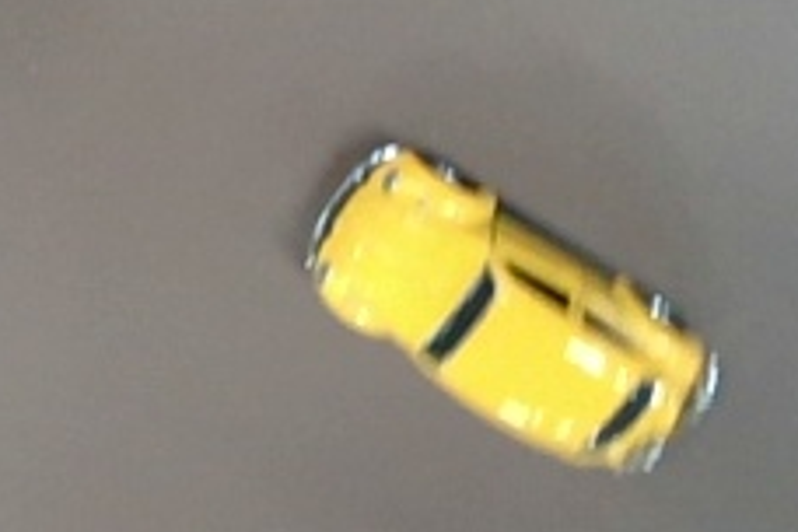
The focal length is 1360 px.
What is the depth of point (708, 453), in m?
0.382
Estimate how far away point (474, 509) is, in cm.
40.2
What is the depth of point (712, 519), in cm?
39.0
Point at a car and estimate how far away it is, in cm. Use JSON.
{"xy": [509, 309], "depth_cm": 33.7}
